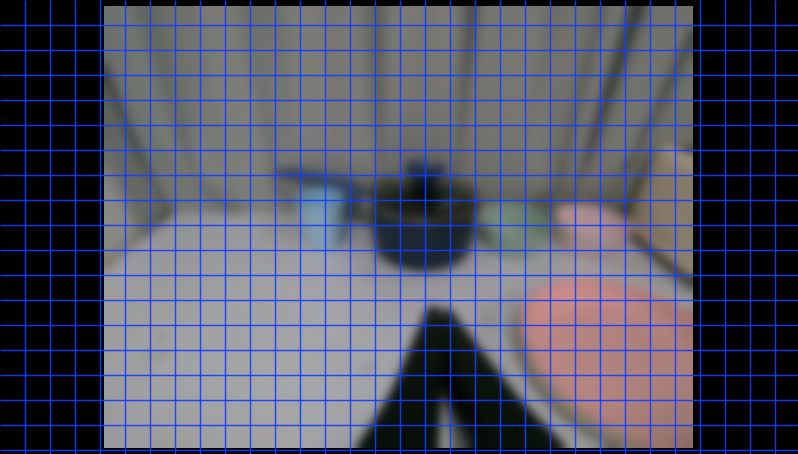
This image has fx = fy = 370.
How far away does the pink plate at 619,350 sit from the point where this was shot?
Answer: Seen from the camera, the pink plate at 619,350 lies at a depth of 16.3 inches.
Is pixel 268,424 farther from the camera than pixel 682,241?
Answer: Nope
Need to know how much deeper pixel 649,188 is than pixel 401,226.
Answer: From the camera, pixel 649,188 is more distant than pixel 401,226 by 3.7 inches.
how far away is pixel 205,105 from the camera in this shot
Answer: The camera sees pixel 205,105 at a depth of 22.1 inches.
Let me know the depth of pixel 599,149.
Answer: From where the picture was taken, pixel 599,149 is about 24.1 inches away.
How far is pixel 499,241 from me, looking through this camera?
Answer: Relative to the camera, pixel 499,241 sits at a depth of 22.8 inches.
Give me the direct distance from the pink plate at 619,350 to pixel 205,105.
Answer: The distance from the pink plate at 619,350 to pixel 205,105 is 25.8 inches.
